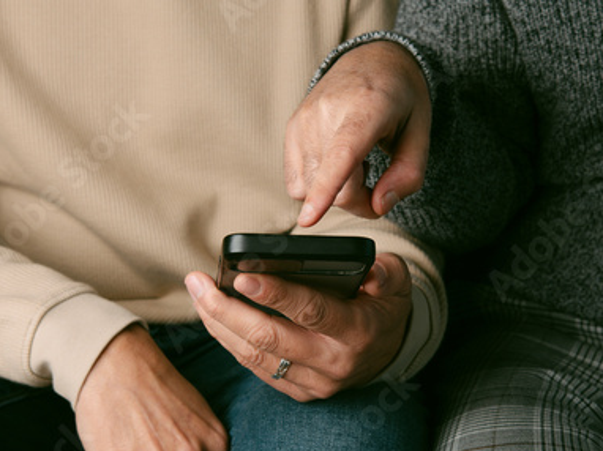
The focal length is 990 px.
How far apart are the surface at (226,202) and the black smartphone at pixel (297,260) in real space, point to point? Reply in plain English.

7.7 inches

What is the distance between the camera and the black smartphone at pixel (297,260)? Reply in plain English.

19.3 inches from the camera.

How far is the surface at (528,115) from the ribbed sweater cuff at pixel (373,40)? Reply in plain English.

Somewhere around 5.7 inches.

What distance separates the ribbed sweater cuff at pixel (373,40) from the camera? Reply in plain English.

Looks like 23.0 inches.

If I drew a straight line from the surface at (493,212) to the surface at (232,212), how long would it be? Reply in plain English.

6.9 inches or so.

